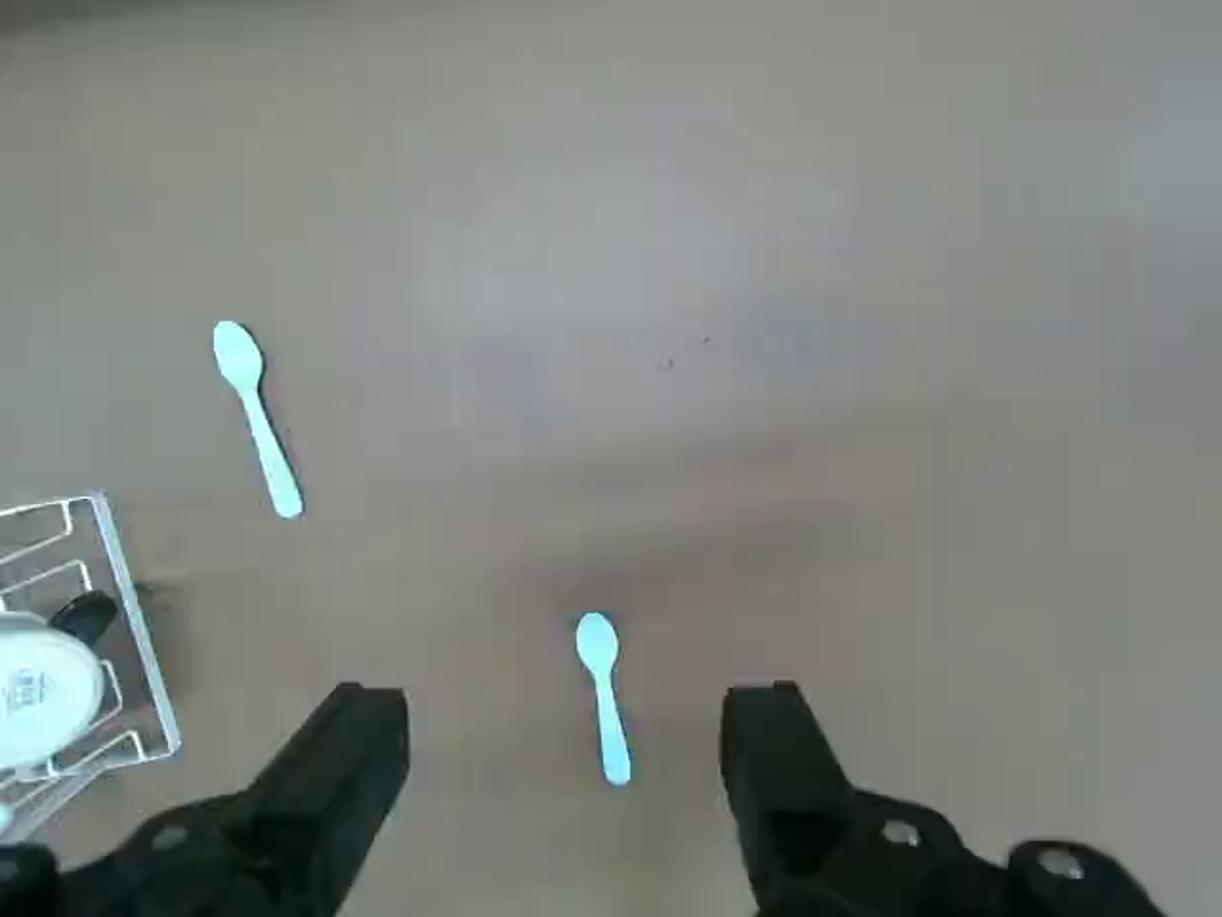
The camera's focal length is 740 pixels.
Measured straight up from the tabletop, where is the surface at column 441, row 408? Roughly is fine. 0 inches
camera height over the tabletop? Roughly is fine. 23 inches
